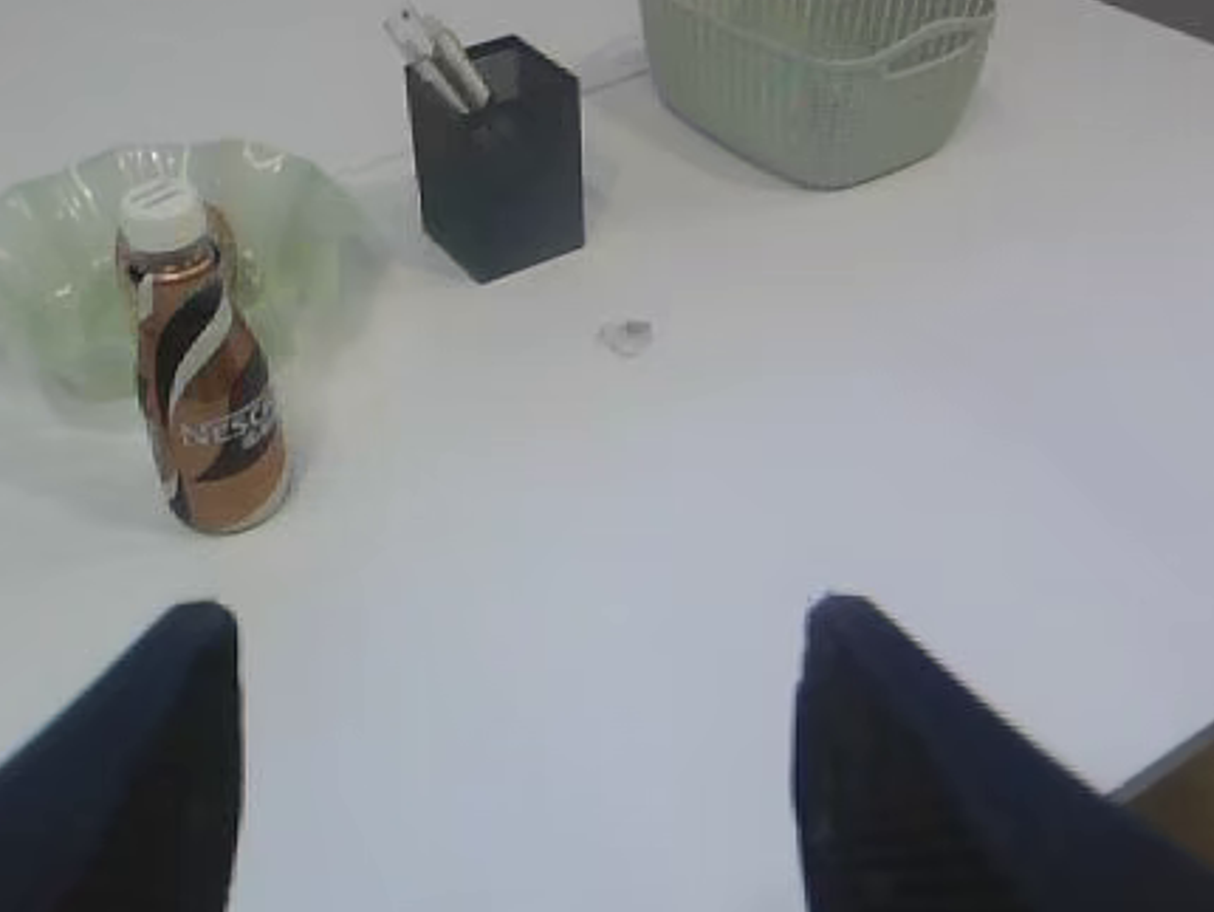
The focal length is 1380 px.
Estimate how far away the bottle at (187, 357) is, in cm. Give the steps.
Real span ~ 5.0 cm
Edge pixels: (137, 370), (255, 342)
Span in the image = sqrt((255 - 137)**2 + (370 - 342)**2) = 121 px
Depth = focal length * real span / span in the image = 1380 * 5.0 / 121 = 57.0 cm
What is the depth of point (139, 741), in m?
0.093
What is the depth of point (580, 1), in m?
1.075
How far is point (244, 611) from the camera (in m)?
0.594
